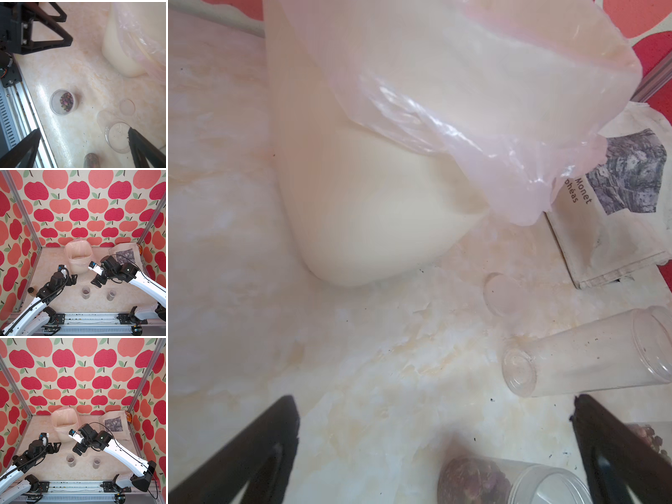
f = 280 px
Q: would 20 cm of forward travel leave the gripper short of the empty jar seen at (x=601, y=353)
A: No.
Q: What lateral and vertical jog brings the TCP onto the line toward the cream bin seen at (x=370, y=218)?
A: To line the gripper up with the cream bin seen at (x=370, y=218), it should move 4.3 cm left and 2.1 cm up.
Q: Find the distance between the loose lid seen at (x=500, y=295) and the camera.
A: The distance between the lens and the loose lid seen at (x=500, y=295) is 39.6 cm.
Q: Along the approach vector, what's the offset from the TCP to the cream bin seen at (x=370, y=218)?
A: Measured along the approach axis, the fingertips are short of the cream bin seen at (x=370, y=218) by 10.7 cm.
